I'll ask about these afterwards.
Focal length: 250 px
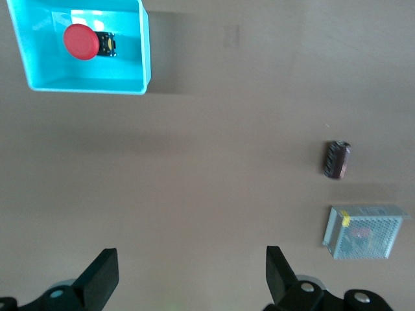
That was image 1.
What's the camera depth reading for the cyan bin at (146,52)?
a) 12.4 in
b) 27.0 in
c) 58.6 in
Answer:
a
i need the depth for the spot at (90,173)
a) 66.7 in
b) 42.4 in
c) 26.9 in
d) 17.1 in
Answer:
d
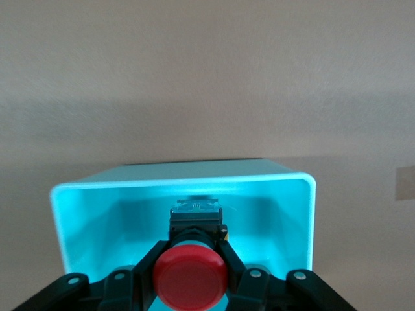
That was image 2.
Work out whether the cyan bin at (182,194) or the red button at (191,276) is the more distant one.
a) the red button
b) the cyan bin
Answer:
b
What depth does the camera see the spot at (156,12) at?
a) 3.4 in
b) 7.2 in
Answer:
b
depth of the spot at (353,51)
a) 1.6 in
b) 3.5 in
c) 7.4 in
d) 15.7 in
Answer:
c
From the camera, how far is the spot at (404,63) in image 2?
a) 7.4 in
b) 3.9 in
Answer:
a
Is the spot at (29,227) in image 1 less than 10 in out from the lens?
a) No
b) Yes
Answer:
a
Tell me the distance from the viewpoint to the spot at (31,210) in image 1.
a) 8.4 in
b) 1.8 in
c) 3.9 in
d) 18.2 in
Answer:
d
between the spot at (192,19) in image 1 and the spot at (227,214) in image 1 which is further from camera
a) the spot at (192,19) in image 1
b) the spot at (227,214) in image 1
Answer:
b
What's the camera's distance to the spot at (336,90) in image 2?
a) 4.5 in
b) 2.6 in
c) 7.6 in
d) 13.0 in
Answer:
c
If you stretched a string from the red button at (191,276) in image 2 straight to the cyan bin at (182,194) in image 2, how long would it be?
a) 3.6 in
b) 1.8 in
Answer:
a
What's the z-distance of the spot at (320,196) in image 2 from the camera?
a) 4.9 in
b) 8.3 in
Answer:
b
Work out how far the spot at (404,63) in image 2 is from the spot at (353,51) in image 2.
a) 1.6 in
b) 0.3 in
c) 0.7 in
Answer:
a
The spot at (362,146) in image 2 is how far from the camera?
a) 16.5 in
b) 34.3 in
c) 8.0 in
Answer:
c
